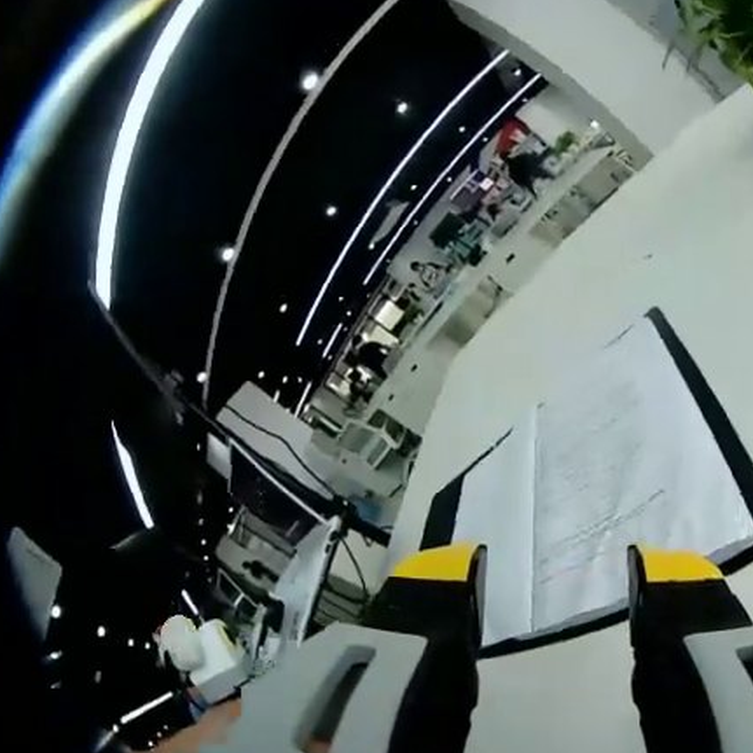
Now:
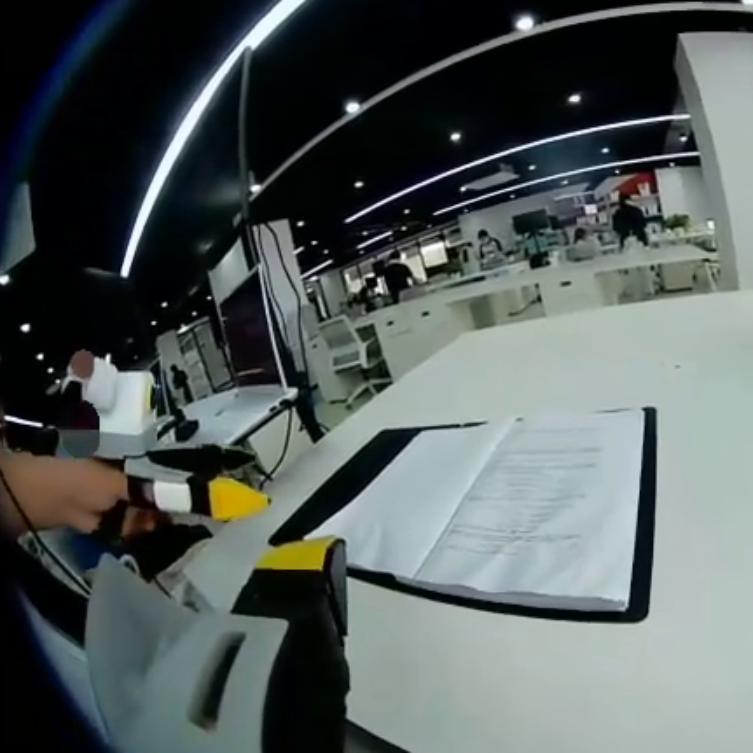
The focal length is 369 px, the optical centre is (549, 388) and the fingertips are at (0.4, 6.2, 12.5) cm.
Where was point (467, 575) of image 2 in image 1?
[579, 598]
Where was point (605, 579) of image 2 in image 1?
[718, 518]
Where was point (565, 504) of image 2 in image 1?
[630, 462]
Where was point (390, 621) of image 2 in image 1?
[526, 687]
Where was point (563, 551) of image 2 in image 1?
[657, 514]
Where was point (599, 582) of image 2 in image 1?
[714, 526]
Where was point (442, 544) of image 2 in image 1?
[539, 579]
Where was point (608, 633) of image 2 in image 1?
out of view
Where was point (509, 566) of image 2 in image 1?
[614, 564]
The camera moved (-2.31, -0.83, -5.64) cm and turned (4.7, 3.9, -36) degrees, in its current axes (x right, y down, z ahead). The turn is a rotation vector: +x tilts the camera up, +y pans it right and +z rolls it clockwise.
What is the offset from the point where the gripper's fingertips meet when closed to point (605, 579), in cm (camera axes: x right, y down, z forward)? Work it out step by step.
Same point in image 1: (718, 518)
Lens distortion: significant, but it mostly cancels in the depth
Corrected for the turn = (718, 518) rotated by (-4.7, -3.9, 36) degrees = (577, 618)
Shift in y = 618 - 579 = 39 px
Pixels from centre = 618 - 388 = 230 px
Depth = (focal length * move down - pixels from centre * move ahead) / shift = (369 * (-0.83) - 230 * (-5.64)) / 39 = (-306.27 - (-1297.2)) / 39 = 990.93 / 39 = 25.4 cm
Right of the camera ≈ 4.3 cm
Down from the camera ≈ 14.6 cm
Offset = (right, down, depth) - fingertips = (4.3, 14.6, 25.4) - (0.4, 6.2, 12.5) = (3.9, 8.4, 12.9) cm
Between the fingers? no
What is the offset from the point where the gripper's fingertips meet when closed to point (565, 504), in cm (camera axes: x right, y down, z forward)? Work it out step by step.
Same point in image 1: (630, 462)
Lens distortion: small
Corrected for the turn = (630, 462) rotated by (-4.7, -3.9, 36) degrees = (538, 518)
Shift in x = 538 - 565 = -27 px
Pixels from centre = 538 - 549 = -11 px
Depth = (focal length * move right - pixels from centre * move ahead) / shift = (369 * (-2.31) - (-11) * (-5.64)) / (-27) = (-852.39 - 62.04) / (-27) = -914.43 / (-27) = 33.9 cm
Right of the camera ≈ 1.5 cm
Down from the camera ≈ 11.0 cm
Offset = (right, down, depth) - fingertips = (1.5, 11.0, 33.9) - (0.4, 6.2, 12.5) = (1.1, 4.8, 21.4) cm
Between the fingers? no
